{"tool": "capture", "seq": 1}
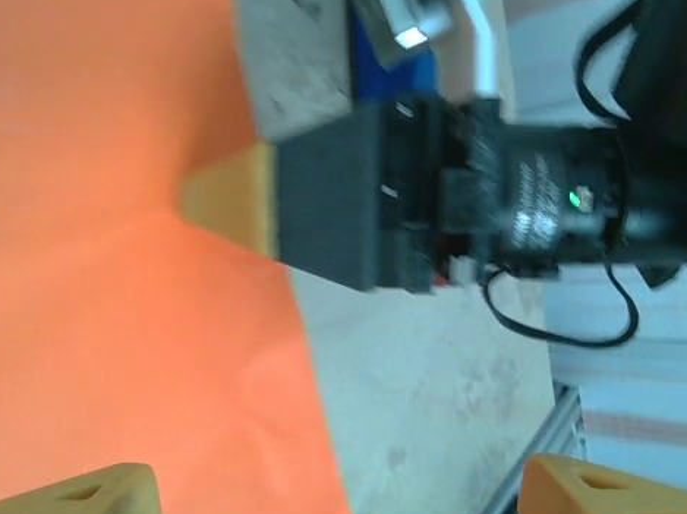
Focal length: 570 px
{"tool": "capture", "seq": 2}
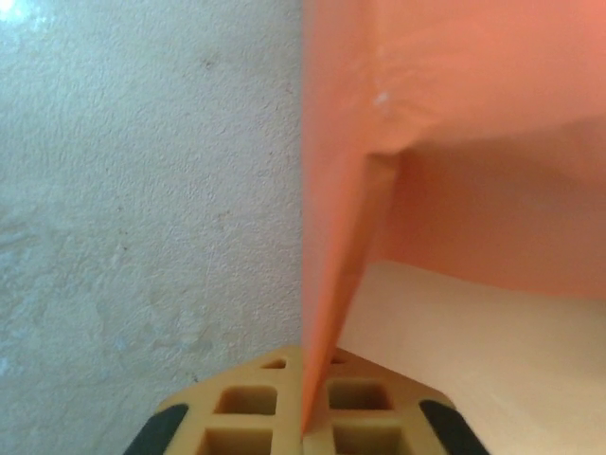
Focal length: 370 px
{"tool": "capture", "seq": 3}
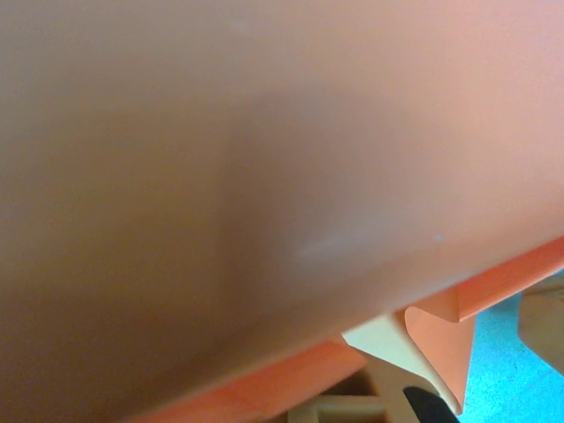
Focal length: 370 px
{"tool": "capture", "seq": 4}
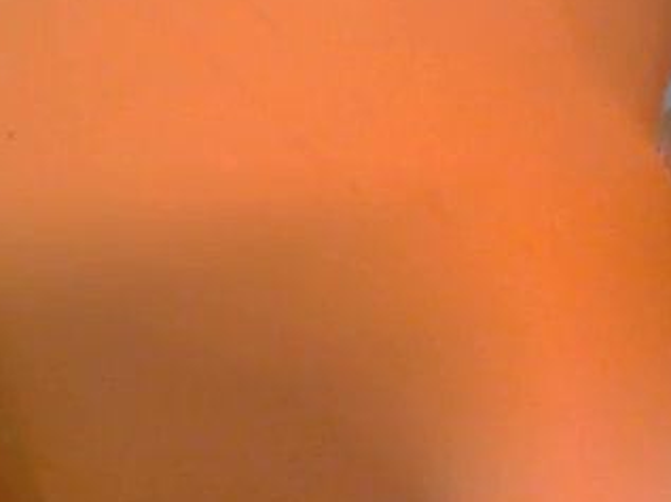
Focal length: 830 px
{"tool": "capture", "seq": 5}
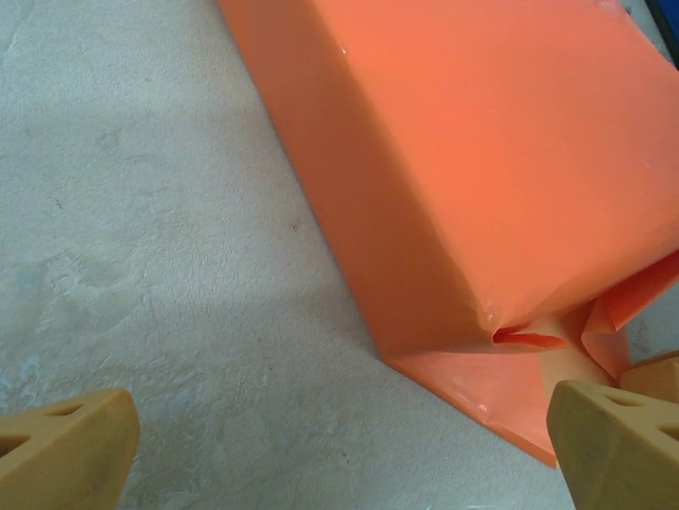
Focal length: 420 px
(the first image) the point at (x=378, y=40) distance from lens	22.7 cm
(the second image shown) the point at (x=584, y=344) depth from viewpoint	10.3 cm
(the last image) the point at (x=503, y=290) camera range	10.2 cm
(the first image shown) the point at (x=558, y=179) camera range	20.3 cm
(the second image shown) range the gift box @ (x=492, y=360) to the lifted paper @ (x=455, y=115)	7.1 cm
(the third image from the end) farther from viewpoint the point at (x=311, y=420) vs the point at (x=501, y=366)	the point at (x=501, y=366)
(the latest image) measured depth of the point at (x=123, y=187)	15.9 cm
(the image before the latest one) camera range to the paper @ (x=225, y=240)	7.1 cm
